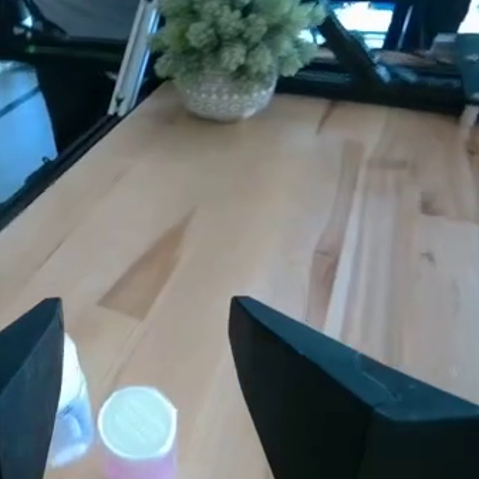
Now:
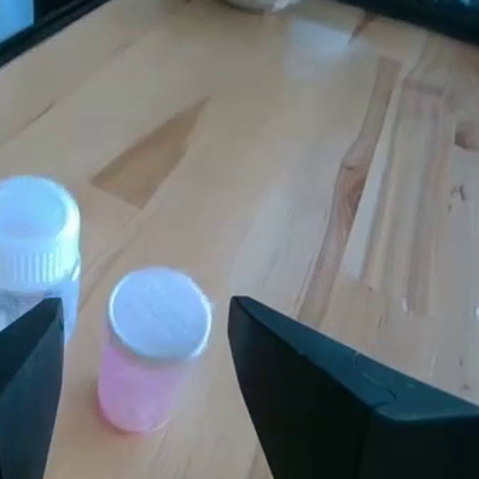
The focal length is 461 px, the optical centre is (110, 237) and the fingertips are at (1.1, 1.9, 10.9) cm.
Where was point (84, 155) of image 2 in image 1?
[92, 280]
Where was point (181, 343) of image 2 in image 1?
[154, 446]
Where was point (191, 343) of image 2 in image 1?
[161, 445]
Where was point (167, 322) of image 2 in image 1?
[143, 431]
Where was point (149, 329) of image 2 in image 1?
[130, 438]
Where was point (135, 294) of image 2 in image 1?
[118, 412]
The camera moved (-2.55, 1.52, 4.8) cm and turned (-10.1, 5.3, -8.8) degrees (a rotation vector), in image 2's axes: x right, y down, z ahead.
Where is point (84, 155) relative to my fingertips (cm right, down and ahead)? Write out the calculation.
Same point in image 1: (92, 280)
Lens distortion: small
Corrected for the turn = (92, 280) rotated by (10.1, -5.3, 8.8) degrees = (49, 192)
Shift in y = 192 - 155 = 37 px
Pixels from centre = 192 - 237 = -45 px
Depth = (focal length × move down - pixels from centre × move ahead) / shift = (461 × 1.52 - (-45) × 4.8) / 37 = (700.72 - (-216)) / 37 = 916.72 / 37 = 24.8 cm
Right of the camera = (x - centre x) × depth / focal length = (84 - 110) × 24.8 / 461 = -1.4 cm
Down from the camera = (y - centre y) × depth / focal length = (155 - 237) × 24.8 / 461 = -4.4 cm
From the fingertips = (right, down, depth) - fingertips = (-1.4, -4.4, 24.8) - (1.1, 1.9, 10.9) = (-2.5, -6.3, 13.9) cm
Between the fingers? no
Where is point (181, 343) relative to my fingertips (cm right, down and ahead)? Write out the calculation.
Same point in image 1: (154, 446)
Lens distortion: small
Corrected for the turn = (154, 446) rotated by (10.1, -5.3, 8.8) degrees = (85, 355)
Shift in x = 85 - 181 = -96 px
Pixels from centre = 85 - 110 = -25 px
Depth = (focal length × move right - pixels from centre × move ahead) / shift = (461 × (-2.55) - (-25) × 4.8) / (-96) = (-1175.55 - (-120)) / (-96) = -1055.55 / (-96) = 11.0 cm
Right of the camera = (x - centre x) × depth / focal length = (181 - 110) × 11.0 / 461 = 1.7 cm
Down from the camera = (y - centre y) × depth / focal length = (343 - 237) × 11.0 / 461 = 2.5 cm
From the fingertips = (right, down, depth) - fingertips = (1.7, 2.5, 11.0) - (1.1, 1.9, 10.9) = (0.6, 0.6, 0.1) cm
Between the fingers? yes
